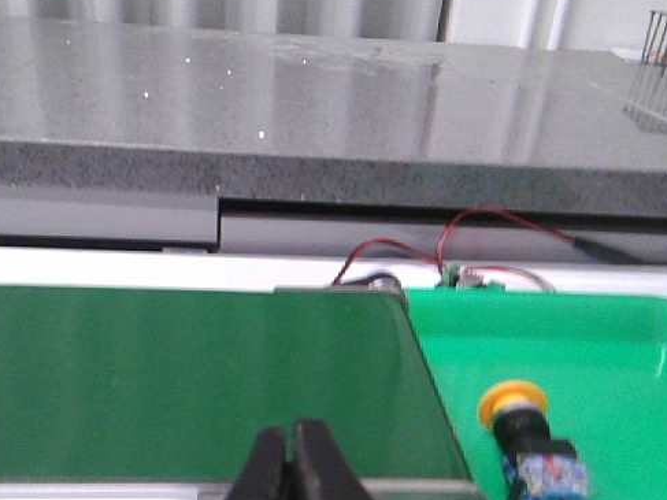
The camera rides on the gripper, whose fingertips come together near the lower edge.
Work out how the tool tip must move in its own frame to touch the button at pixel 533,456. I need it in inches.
4.7 inches to the right / 4.9 inches down / 7.5 inches forward
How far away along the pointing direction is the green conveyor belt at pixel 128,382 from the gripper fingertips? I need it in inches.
around 7.1 inches
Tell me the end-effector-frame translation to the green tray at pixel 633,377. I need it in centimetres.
22.7 centimetres to the right / 14.2 centimetres down / 31.0 centimetres forward
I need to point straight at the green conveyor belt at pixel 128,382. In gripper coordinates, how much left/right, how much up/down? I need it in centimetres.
7.7 centimetres to the left / 7.8 centimetres down
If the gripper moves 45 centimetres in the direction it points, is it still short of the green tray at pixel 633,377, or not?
no
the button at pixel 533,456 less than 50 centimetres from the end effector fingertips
yes
